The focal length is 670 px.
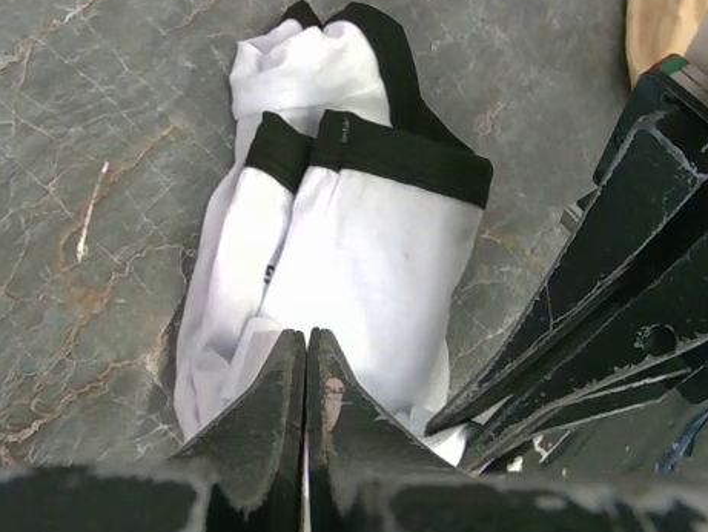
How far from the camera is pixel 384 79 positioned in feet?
0.827

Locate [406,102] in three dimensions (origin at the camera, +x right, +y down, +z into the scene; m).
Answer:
(0.020, -0.064, 0.261)

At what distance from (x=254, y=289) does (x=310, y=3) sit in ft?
0.408

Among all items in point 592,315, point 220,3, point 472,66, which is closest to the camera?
point 592,315

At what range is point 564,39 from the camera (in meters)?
0.346

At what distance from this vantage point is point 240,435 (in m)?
0.087

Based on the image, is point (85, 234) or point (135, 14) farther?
point (135, 14)

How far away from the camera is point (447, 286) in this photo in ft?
0.798

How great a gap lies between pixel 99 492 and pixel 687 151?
0.508ft

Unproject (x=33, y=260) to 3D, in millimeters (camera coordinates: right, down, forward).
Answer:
(-96, -2, 192)

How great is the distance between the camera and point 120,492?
0.107 feet

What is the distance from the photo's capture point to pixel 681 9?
0.343 meters

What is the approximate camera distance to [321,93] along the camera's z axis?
0.237m

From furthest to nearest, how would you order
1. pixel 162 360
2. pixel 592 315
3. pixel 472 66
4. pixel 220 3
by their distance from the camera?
1. pixel 472 66
2. pixel 220 3
3. pixel 162 360
4. pixel 592 315

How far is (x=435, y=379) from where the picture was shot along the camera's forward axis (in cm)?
24.6

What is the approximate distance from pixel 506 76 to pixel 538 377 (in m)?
0.174

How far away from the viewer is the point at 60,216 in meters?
0.198

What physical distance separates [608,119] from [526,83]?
0.060 m

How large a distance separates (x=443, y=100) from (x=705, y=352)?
15.2 cm

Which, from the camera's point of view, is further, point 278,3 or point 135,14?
point 278,3

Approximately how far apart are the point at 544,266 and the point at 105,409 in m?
0.203

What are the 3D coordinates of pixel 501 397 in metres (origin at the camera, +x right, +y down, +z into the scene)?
(0.044, 0.040, 0.203)
